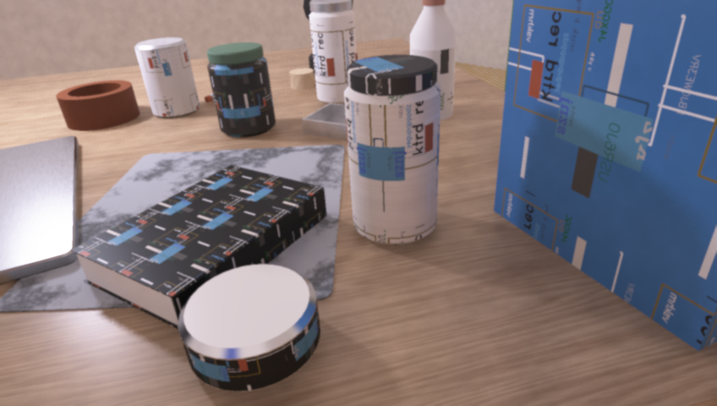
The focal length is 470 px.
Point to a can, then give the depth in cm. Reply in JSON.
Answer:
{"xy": [168, 77], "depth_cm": 71.1}

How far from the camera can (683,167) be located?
26.7 centimetres

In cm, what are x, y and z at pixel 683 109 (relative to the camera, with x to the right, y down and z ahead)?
(17.8, -5.1, 25.9)

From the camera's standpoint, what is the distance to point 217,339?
268 mm

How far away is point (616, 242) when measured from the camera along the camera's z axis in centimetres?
32.2

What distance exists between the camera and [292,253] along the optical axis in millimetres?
399

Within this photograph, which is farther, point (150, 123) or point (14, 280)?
point (150, 123)

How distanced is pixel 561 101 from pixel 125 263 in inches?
13.20

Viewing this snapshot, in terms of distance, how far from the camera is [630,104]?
0.944ft

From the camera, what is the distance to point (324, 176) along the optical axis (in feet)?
1.727

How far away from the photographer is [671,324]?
0.980 feet

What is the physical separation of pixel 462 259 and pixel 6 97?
962 mm

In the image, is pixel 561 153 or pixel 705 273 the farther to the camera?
pixel 561 153

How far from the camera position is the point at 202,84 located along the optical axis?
0.920 meters

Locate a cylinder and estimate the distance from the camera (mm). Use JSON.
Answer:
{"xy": [302, 79], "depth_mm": 838}

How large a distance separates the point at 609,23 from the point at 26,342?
17.08 inches

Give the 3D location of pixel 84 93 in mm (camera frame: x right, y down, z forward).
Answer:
(-440, -176, 762)

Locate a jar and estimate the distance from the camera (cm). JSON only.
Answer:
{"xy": [393, 146], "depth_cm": 35.3}

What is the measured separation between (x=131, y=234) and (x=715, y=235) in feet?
1.305

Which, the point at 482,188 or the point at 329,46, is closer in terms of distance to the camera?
the point at 482,188
